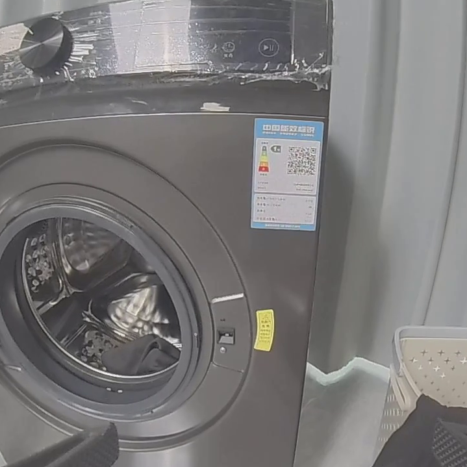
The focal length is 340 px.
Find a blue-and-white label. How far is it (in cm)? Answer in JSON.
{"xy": [284, 147], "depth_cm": 31.8}
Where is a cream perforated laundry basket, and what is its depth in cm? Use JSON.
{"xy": [466, 369], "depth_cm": 65.9}
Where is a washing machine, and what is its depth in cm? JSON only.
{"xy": [115, 167], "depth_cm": 33.7}
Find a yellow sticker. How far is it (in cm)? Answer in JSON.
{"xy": [262, 313], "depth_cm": 37.9}
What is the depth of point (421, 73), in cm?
78.2
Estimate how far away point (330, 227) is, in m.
0.899
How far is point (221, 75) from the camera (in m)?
0.289
